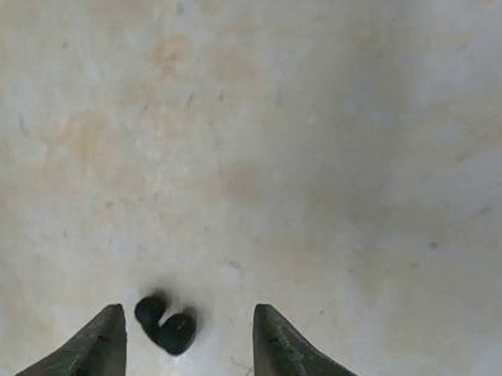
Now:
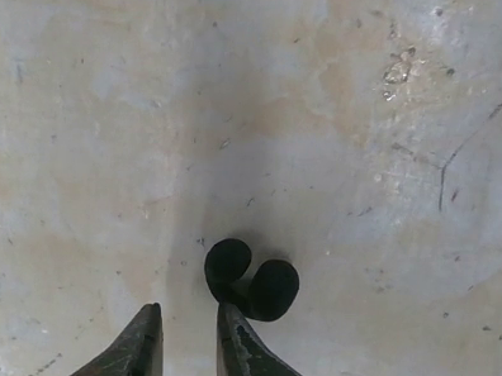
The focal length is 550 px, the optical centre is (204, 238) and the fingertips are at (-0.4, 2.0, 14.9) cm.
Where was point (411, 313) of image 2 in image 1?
out of view
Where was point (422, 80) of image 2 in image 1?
out of view
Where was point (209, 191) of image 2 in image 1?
[445, 199]
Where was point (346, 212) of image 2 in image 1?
out of view
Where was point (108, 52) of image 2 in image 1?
[359, 76]
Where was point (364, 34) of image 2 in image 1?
out of view
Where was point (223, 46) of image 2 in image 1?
[470, 66]
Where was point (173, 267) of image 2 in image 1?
[401, 268]
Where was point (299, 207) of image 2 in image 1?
out of view
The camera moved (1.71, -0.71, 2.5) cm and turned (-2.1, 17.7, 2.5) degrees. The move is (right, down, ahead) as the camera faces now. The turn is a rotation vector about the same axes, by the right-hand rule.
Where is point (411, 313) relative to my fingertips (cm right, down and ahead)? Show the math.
Match in image 1: out of view, so can't triangulate
Depth by eye ≈ 15.9 cm
Right of the camera = (x - centre x) × depth / focal length = (411 - 204) × 15.9 / 550 = 6.0 cm
Down from the camera = (y - centre y) × depth / focal length = (313 - 238) × 15.9 / 550 = 2.2 cm
Offset = (right, down, depth) - fingertips = (6.0, 2.2, 15.9) - (-0.4, 2.0, 14.9) = (6.4, 0.2, 1.0) cm
Is that point where the fingertips would close? no
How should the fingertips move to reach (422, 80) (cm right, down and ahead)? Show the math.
Match in image 1: out of view, so can't triangulate
Depth by eye ≈ 13.3 cm
Right of the camera = (x - centre x) × depth / focal length = (422 - 204) × 13.3 / 550 = 5.3 cm
Down from the camera = (y - centre y) × depth / focal length = (80 - 238) × 13.3 / 550 = -3.8 cm
Offset = (right, down, depth) - fingertips = (5.3, -3.8, 13.3) - (-0.4, 2.0, 14.9) = (5.7, -5.8, -1.6) cm
Is that point where the fingertips would close? no
